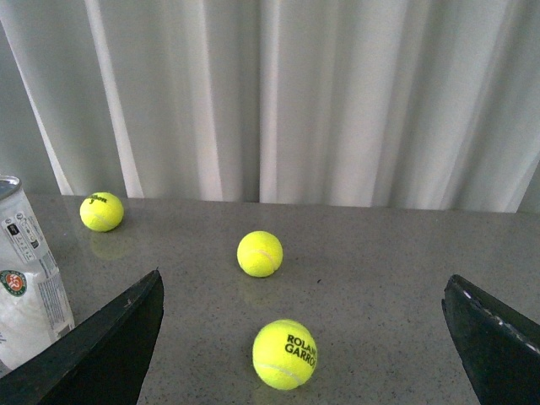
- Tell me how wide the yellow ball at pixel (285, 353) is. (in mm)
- 65 millimeters
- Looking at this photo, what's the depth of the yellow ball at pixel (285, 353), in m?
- 0.324 meters
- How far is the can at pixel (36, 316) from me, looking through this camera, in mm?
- 319 millimeters
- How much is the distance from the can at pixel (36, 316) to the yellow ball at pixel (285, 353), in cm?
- 24.2 centimeters
